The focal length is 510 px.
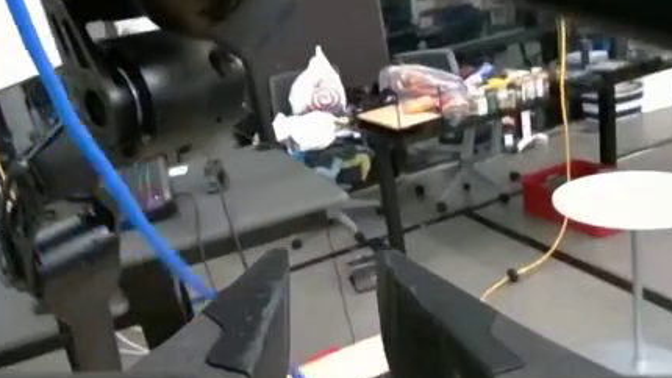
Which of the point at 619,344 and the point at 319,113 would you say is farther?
the point at 319,113

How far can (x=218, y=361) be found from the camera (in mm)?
60

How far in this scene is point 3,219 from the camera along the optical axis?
14.67 inches

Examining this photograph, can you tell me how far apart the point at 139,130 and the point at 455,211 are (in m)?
3.099

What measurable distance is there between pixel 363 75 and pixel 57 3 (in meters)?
3.322

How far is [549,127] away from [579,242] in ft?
4.939

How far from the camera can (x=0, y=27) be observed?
8.480 ft

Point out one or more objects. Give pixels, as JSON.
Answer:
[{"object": "blue wire", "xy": [77, 135]}]

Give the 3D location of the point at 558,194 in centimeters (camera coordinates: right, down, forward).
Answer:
(66.8, 1.6, 159.1)

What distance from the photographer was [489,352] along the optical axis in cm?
6.6

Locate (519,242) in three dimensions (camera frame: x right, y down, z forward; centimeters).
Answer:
(94.3, 27.9, 271.8)

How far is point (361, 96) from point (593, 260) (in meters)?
1.430

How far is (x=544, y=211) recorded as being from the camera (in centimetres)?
290.6

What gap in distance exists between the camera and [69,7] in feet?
0.676

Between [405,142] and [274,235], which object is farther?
[405,142]

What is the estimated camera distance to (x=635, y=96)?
4094mm

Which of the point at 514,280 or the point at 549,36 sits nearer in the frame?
the point at 514,280

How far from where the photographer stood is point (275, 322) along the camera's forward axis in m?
0.077
